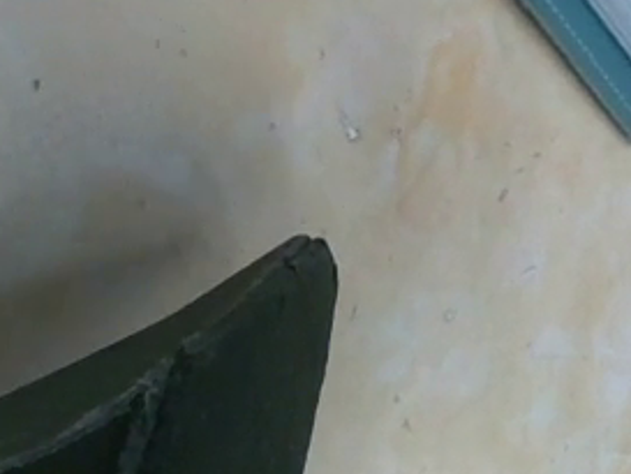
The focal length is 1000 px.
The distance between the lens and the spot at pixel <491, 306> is 21.1 centimetres.
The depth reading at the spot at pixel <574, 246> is 23.1 centimetres.
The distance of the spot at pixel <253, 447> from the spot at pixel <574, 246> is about 13.1 centimetres.
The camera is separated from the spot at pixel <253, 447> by 12.0 centimetres.
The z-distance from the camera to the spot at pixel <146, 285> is 15.5 centimetres.
